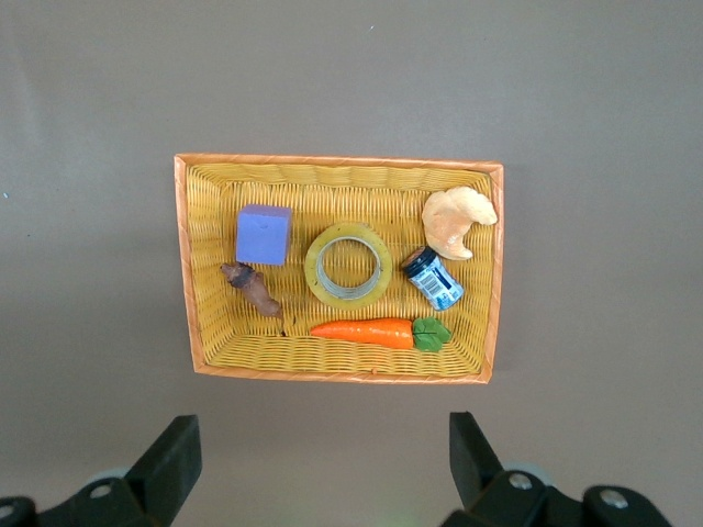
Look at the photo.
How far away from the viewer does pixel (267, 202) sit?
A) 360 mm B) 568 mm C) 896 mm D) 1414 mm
B
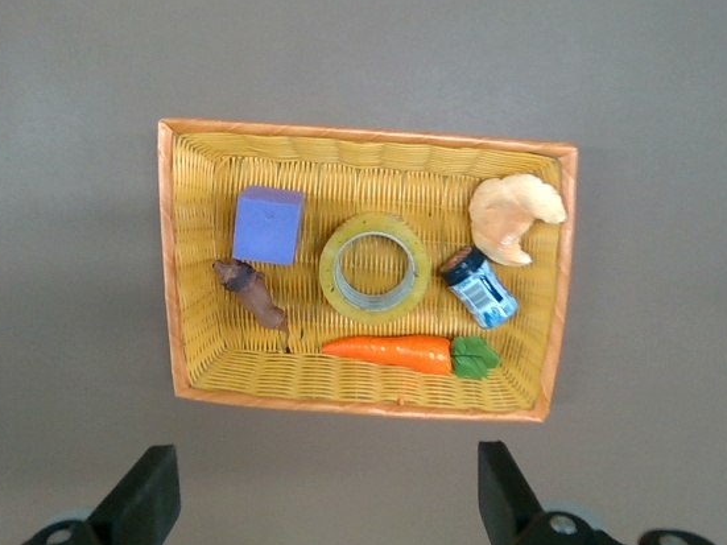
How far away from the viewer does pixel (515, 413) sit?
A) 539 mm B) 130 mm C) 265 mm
A
